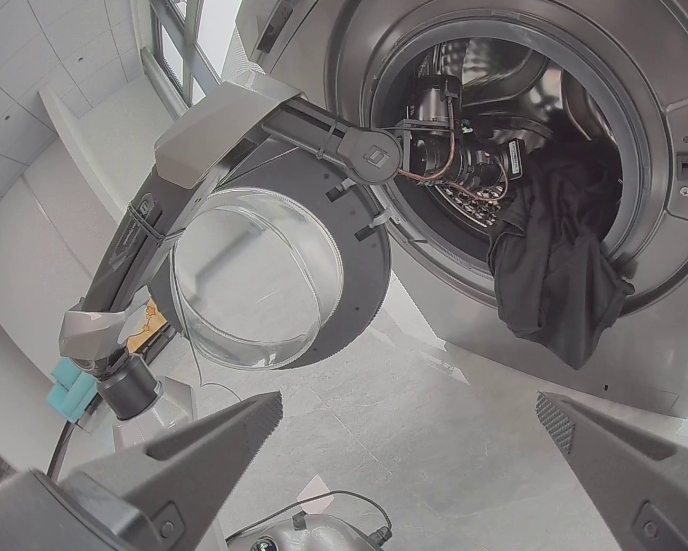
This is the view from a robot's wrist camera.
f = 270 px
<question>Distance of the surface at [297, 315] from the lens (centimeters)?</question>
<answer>approx. 40.8 centimeters</answer>
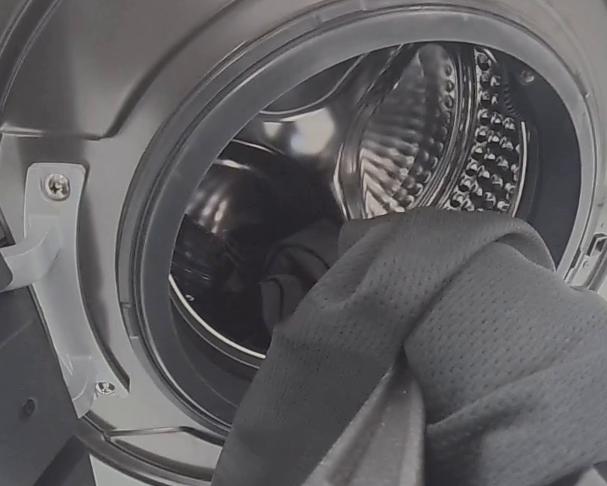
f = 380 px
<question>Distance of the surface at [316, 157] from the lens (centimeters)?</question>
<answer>approx. 45.4 centimeters</answer>
